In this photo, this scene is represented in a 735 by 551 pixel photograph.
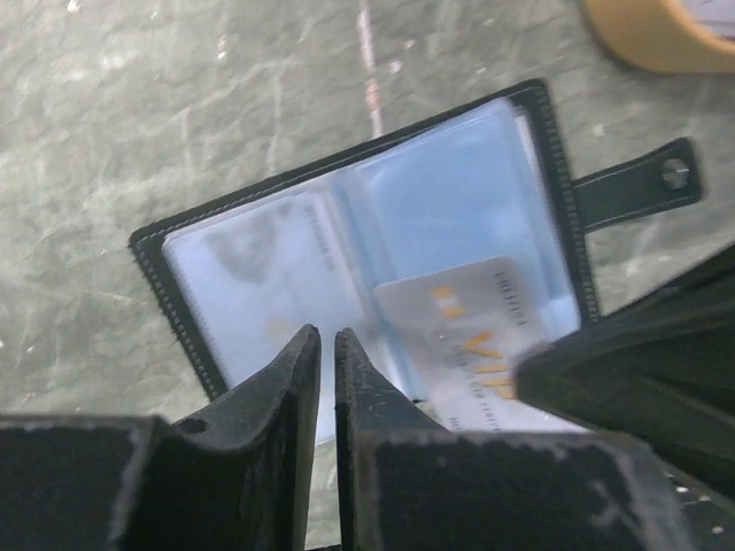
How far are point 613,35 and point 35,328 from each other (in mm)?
228

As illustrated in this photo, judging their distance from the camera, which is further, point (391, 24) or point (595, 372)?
point (391, 24)

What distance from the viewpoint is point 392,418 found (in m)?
0.08

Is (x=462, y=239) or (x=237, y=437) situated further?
(x=462, y=239)

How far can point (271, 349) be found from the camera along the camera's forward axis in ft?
0.61

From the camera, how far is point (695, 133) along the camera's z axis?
0.645ft

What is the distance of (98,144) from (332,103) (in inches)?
3.20

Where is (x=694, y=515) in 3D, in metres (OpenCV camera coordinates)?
(0.159, 0.117, 0.244)

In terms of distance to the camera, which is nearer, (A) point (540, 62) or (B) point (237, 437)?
(B) point (237, 437)

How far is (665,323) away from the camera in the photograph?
0.12 m

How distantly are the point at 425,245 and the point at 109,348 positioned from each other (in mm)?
124

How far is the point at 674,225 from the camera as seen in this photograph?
20.5 cm

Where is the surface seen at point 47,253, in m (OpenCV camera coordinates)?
(-0.114, -0.008, 0.170)

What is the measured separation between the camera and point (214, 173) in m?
0.17

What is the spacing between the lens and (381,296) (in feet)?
0.60

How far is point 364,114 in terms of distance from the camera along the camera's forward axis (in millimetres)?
176

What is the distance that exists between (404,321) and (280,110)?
8.6cm

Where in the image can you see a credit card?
[470, 346]
